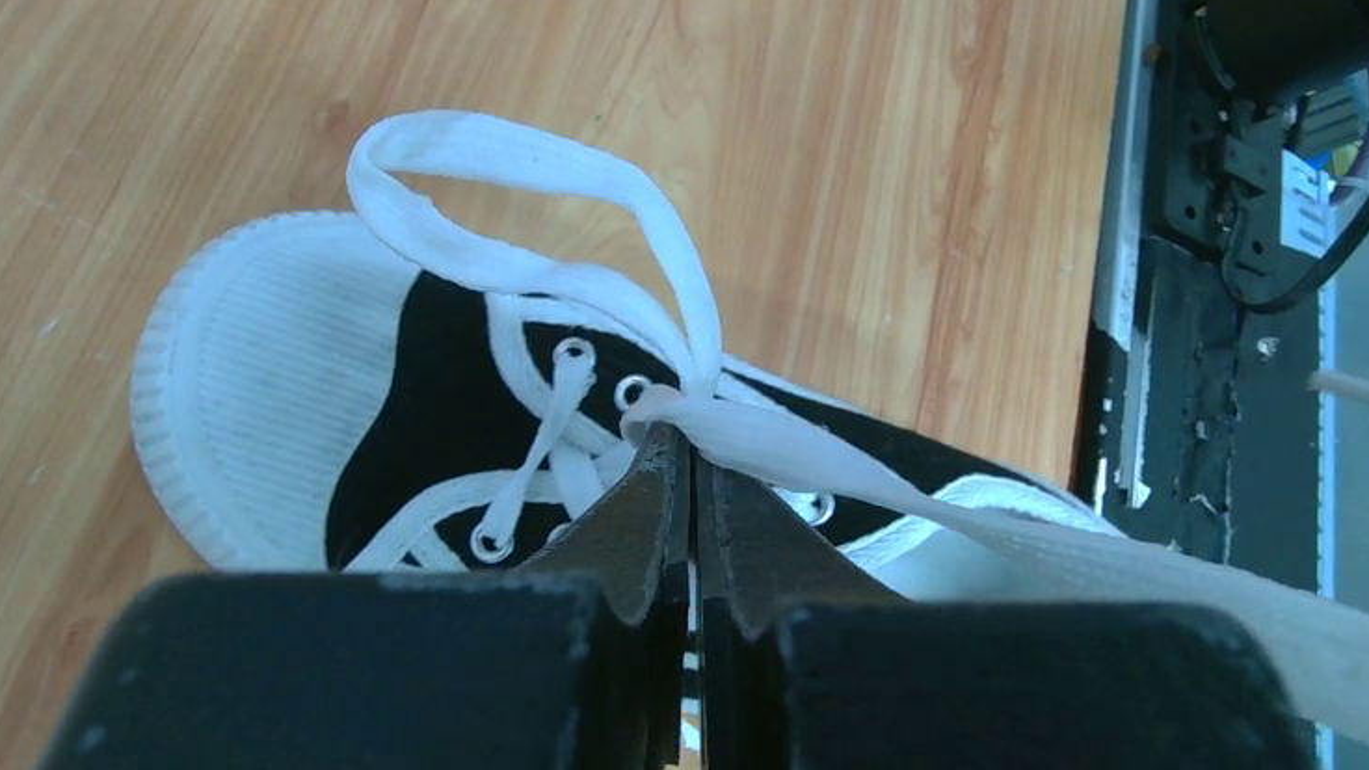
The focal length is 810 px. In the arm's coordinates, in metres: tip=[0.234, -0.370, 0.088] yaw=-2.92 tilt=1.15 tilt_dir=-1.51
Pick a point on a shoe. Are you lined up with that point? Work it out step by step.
Shoe: pixel (406, 384)
Where the gripper would land if lowered straight down: (598, 455)
Error right in the image ≈ -0.051 m
Error up in the image ≈ 0.009 m
Image right, in the arm's axes = (cos(yaw), sin(yaw)) = (cos(-2.92), sin(-2.92)) = (-0.976, -0.220)
Image up, in the arm's axes = (-sin(yaw), cos(yaw)) = (0.220, -0.976)
Move = error right · image right + error up · image up = -0.051 · (-0.976, -0.220) + 0.009 · (0.220, -0.976) = (0.052, 0.002) m
Goal = tip + move = (0.234, -0.370) + (0.052, 0.002) = (0.286, -0.368) m
Distance to move = √(0.052² + 0.002²) = 0.052 m
Lined up (within 0.02 m)? 0.052 ≥ 0.02, so no
